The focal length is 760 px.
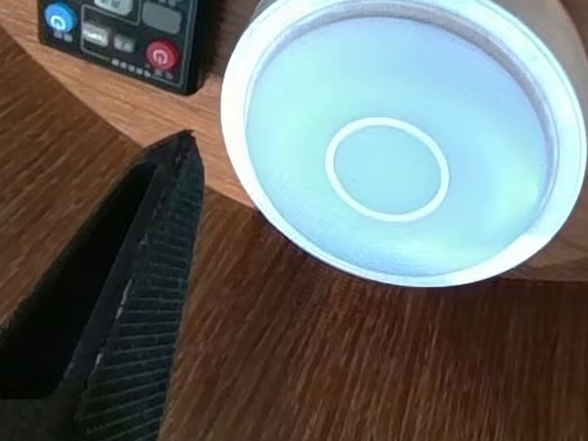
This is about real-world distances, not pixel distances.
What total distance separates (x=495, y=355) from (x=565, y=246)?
0.040m

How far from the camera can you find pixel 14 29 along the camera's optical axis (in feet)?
0.805

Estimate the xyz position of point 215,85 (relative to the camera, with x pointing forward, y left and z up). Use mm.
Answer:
(232, 24, 42)

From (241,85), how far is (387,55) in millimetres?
36

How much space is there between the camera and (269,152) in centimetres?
17.0

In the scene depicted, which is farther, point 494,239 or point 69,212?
point 69,212

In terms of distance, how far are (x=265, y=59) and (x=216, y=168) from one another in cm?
9.5

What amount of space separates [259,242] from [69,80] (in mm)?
80

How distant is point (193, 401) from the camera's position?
0.686 ft

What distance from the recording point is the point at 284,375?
0.219 m

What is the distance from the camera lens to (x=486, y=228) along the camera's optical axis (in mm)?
162

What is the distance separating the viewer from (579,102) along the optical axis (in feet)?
0.473

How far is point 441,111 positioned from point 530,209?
0.030 metres

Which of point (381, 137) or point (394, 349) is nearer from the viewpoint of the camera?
point (381, 137)

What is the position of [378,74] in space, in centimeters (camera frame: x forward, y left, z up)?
(14.9, -1.7, 2.9)

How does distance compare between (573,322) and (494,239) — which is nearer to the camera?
(494,239)

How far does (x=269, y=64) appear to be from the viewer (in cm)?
15.9

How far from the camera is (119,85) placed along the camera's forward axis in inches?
9.56

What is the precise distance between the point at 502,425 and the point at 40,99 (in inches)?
6.65

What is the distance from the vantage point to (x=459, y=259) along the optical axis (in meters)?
0.170

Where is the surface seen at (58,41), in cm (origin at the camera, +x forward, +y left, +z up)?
(22.6, 6.9, 5.3)
